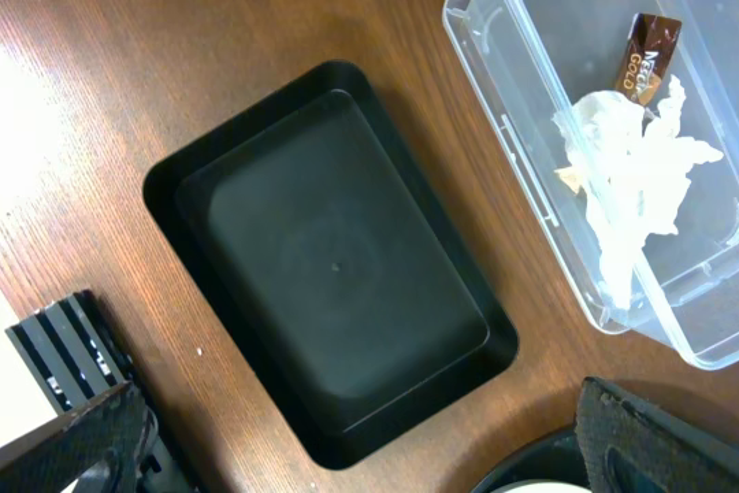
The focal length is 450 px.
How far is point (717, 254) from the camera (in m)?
0.390
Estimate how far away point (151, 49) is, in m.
0.347
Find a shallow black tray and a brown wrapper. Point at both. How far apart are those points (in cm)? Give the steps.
Shallow black tray: at (292, 204), depth ~ 36.2 cm
Brown wrapper: at (654, 33), depth ~ 35.4 cm
Difference in the image plane ~ 32.4 cm
Depth difference = 36.2 - 35.4 = 0.8 cm
Distance = sqrt(difference in the image plane**2 + depth difference**2) = sqrt(32.4**2 + 0.8**2) = 32.4 cm
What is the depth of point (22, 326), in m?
0.334
